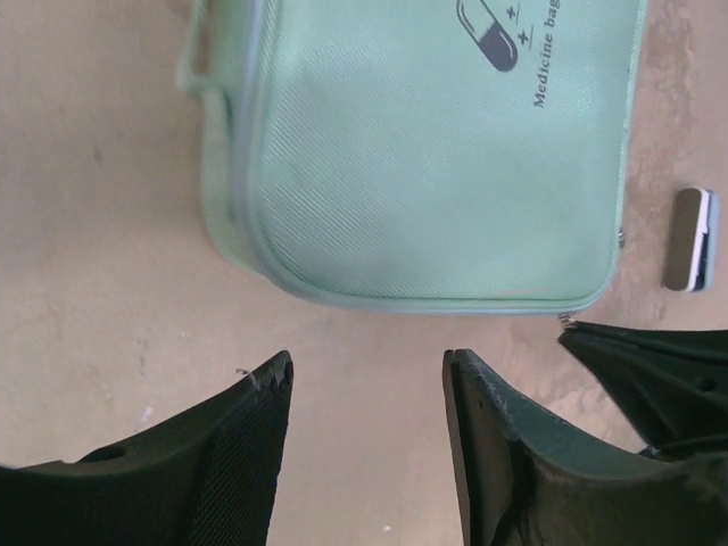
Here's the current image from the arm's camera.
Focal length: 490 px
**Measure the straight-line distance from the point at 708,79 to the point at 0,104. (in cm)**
~58.4 cm

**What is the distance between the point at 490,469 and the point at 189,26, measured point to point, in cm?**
~24.0 cm

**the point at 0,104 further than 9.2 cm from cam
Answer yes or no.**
yes

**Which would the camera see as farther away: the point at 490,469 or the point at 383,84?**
the point at 383,84

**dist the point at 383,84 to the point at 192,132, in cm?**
~12.0 cm

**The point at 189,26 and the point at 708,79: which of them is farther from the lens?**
the point at 708,79

